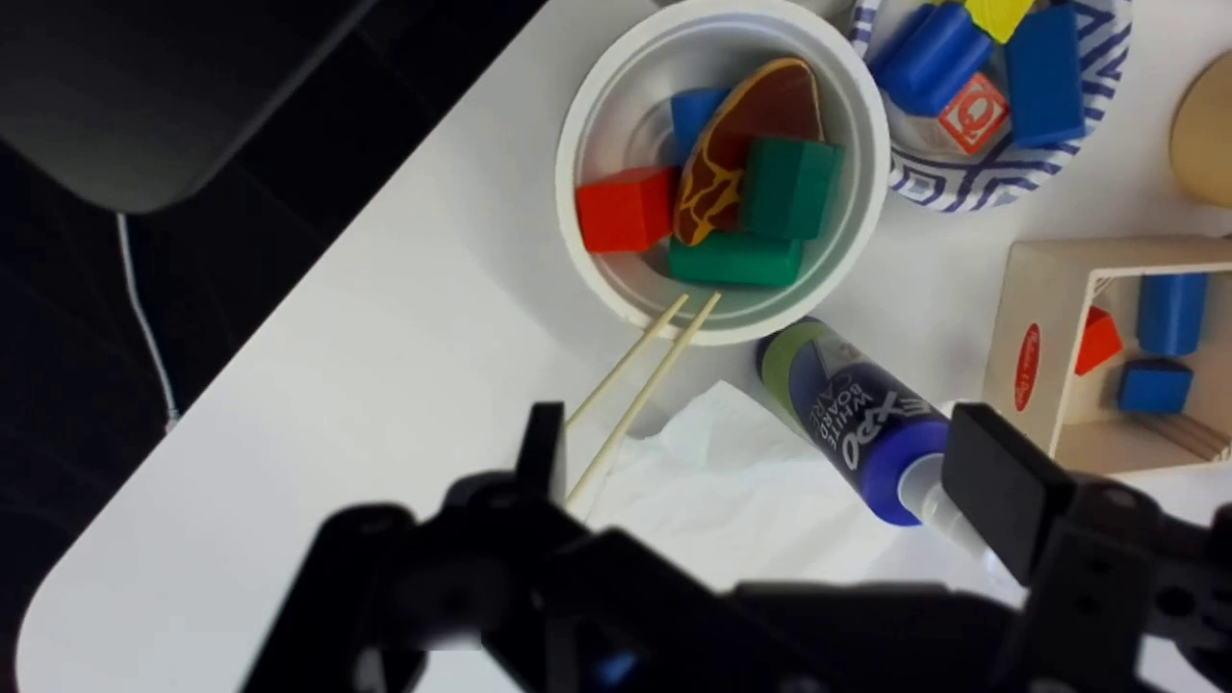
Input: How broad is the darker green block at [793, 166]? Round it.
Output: The darker green block at [793, 166]: about 4 cm.
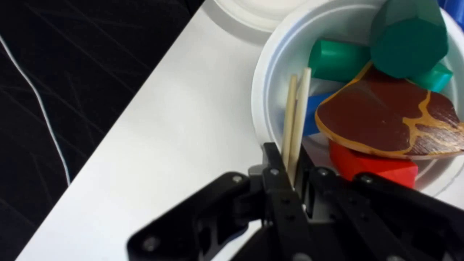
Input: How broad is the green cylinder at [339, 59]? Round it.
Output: The green cylinder at [339, 59]: about 3 cm.
